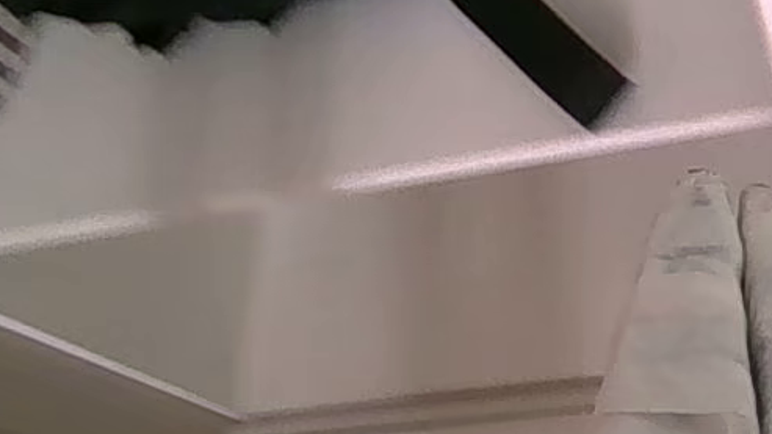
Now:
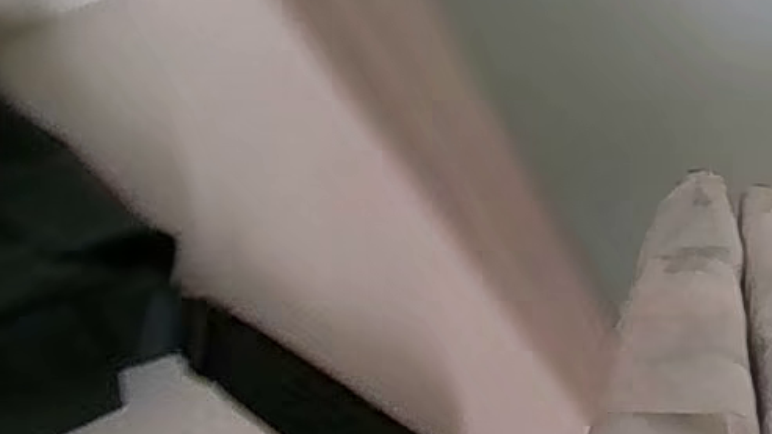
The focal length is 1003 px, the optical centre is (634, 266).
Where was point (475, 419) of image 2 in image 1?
[645, 47]
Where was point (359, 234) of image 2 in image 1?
out of view
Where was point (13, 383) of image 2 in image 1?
out of view
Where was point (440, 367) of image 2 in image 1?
[625, 7]
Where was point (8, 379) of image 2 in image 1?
out of view
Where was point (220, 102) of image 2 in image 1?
out of view
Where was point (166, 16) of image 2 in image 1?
out of view
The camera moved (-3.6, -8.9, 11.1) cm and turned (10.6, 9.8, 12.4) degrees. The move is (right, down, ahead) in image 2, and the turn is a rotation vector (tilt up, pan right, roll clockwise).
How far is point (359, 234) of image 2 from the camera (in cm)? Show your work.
In image 1: out of view, so can't triangulate
Depth by eye: about 62.9 cm
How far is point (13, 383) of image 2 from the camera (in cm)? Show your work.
In image 1: out of view, so can't triangulate
Depth by eye: about 49.8 cm
